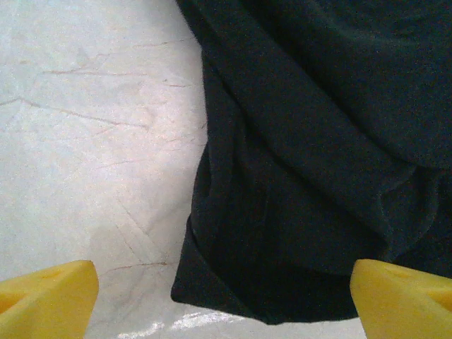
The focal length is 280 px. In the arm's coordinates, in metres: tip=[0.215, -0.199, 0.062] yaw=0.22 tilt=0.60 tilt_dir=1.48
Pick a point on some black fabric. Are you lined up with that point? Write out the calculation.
Black fabric: pixel (325, 172)
Where the gripper would land if it went straight down: (211, 259)
Error right in the picture: about 0.049 m
Error up in the picture: about 0.037 m
Picture right, in the arm's axes = (cos(yaw), sin(yaw)) = (cos(0.22), sin(0.22)) = (0.976, 0.218)
Picture up, in the arm's axes = (-sin(yaw), cos(yaw)) = (-0.218, 0.976)
Move = error right * picture right + error up * picture up = 0.049 * (0.976, 0.218) + 0.037 * (-0.218, 0.976) = (0.040, 0.047) m
Goal = tip + move = (0.215, -0.199) + (0.040, 0.047) = (0.255, -0.152) m
Distance to move = sqrt(0.040^2 + 0.047^2) = 0.062 m
Lined up (within 0.02 m)? 0.062 >= 0.02, so no
